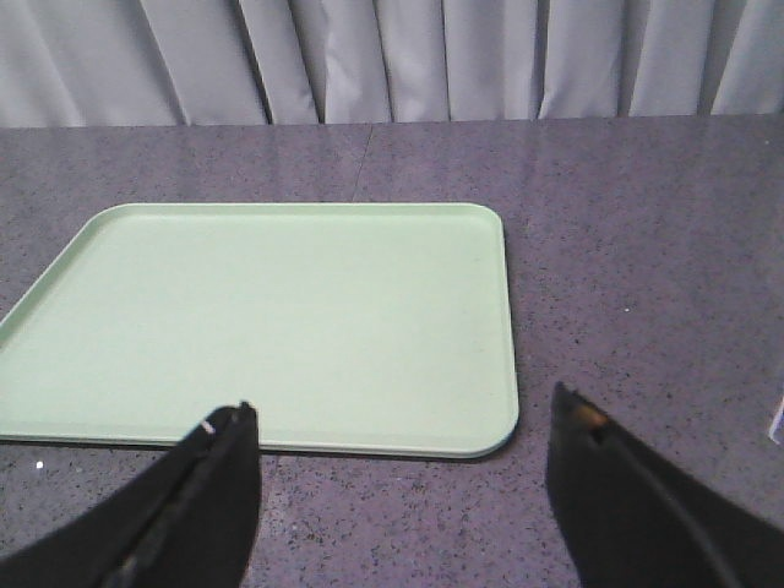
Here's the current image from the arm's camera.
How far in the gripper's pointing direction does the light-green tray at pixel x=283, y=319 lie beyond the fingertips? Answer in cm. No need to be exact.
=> 31 cm
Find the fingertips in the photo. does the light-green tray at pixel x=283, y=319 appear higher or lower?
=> higher
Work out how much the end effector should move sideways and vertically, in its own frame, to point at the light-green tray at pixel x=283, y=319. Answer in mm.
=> 83 mm to the left and 113 mm down
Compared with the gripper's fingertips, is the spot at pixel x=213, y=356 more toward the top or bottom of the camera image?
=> top
